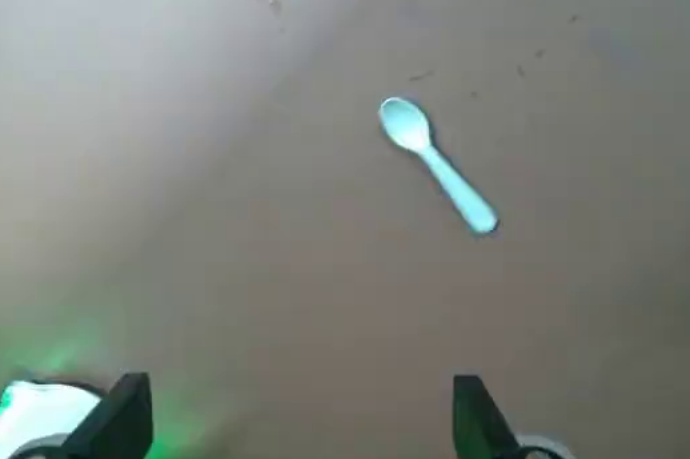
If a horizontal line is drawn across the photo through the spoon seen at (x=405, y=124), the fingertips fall below it.
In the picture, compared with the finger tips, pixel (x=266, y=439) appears lower.
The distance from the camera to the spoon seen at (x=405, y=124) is 46 cm.
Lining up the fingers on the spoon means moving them 7 cm to the right and 9 cm up.
